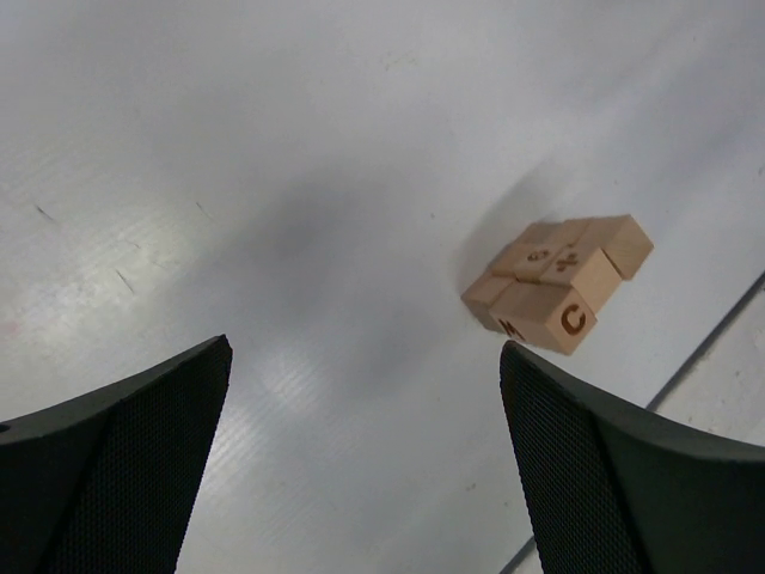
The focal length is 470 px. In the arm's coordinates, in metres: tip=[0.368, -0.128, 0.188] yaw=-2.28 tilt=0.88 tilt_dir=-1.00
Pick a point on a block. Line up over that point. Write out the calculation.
Block: at (582, 268)
Where the gripper would land: (286, 302)
Error right in the image ≈ 0.159 m
Error up in the image ≈ 0.025 m
Image right, in the arm's axes = (cos(yaw), sin(yaw)) = (cos(-2.28), sin(-2.28)) = (-0.651, -0.759)
Image up, in the arm's axes = (-sin(yaw), cos(yaw)) = (0.759, -0.651)
Move = error right × image right + error up × image up = 0.159 × (-0.651, -0.759) + 0.025 × (0.759, -0.651) = (-0.085, -0.137) m
New position = tip + move = (0.368, -0.128) + (-0.085, -0.137) = (0.283, -0.265) m
Distance to move = √((-0.085)² + (-0.137)²) = 0.161 m
Lined up before moving (within 0.02 m)? 0.161 ≥ 0.02, so no
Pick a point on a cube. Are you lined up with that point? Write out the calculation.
Cube: at (551, 317)
Where the gripper would land: (286, 302)
Error right in the image ≈ 0.137 m
Error up in the image ≈ -0.003 m
Image right, in the arm's axes = (cos(yaw), sin(yaw)) = (cos(-2.28), sin(-2.28)) = (-0.651, -0.759)
Image up, in the arm's axes = (-sin(yaw), cos(yaw)) = (0.759, -0.651)
Move = error right × image right + error up × image up = 0.137 × (-0.651, -0.759) + (-0.003) × (0.759, -0.651) = (-0.091, -0.102) m
New position = tip + move = (0.368, -0.128) + (-0.091, -0.102) = (0.277, -0.230) m
Distance to move = √((-0.091)² + (-0.102)²) = 0.137 m
Lined up (within 0.02 m)? 0.137 ≥ 0.02, so no
